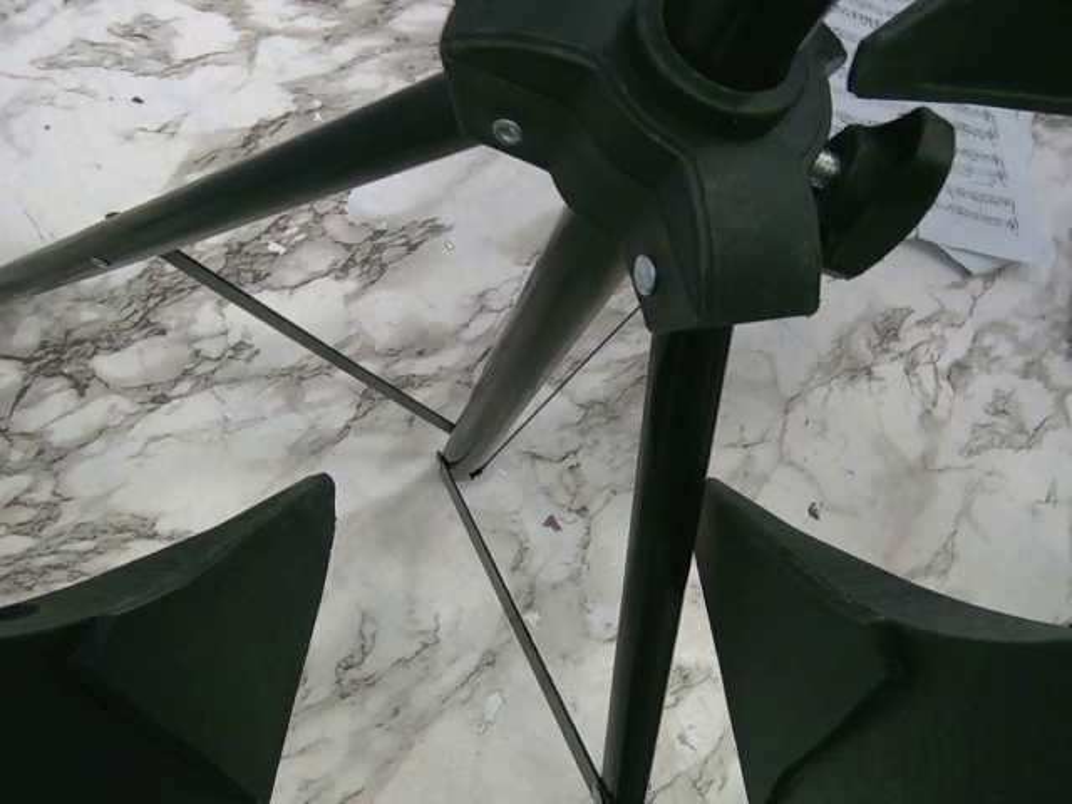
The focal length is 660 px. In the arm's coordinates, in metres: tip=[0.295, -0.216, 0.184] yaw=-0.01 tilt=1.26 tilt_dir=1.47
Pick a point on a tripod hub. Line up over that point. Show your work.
Tripod hub: at (670, 151)
Spot straight below the gripper: (431, 582)
Offset right in the image ~ 0.003 m
Offset up in the image ~ 0.027 m
Image right, in the arm's axes = (cos(yaw), sin(yaw)) = (cos(-0.01), sin(-0.01)) = (1.000, -0.010)
Image up, in the arm's axes = (-sin(yaw), cos(yaw)) = (0.010, 1.000)
Move = offset right * image right + offset up * image up = 0.003 * (1.000, -0.010) + 0.027 * (0.010, 1.000) = (0.003, 0.027) m
Goal = tip + move = (0.295, -0.216) + (0.003, 0.027) = (0.298, -0.189) m
Length of the move = sqrt(0.003**2 + 0.027**2) = 0.027 m
Lined up to begin with (within 0.02 m)? 0.027 >= 0.02, so no
